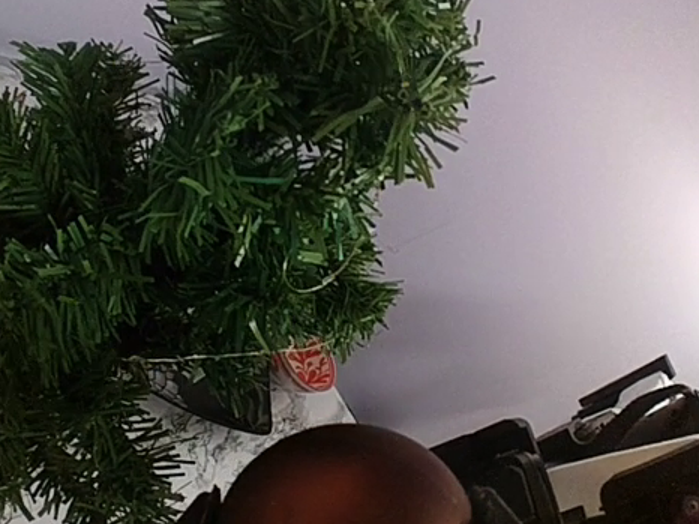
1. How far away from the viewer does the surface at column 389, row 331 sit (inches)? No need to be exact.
About 33 in from the camera.
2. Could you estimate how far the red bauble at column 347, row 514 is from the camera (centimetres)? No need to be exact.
I'd say 7 cm.
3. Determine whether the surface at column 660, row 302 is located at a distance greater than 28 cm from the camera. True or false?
true
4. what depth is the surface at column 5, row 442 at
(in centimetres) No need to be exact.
Roughly 19 cm from the viewpoint.
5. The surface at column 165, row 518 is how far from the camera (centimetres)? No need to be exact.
Depth: 19 cm.
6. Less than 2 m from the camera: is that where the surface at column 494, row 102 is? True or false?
true
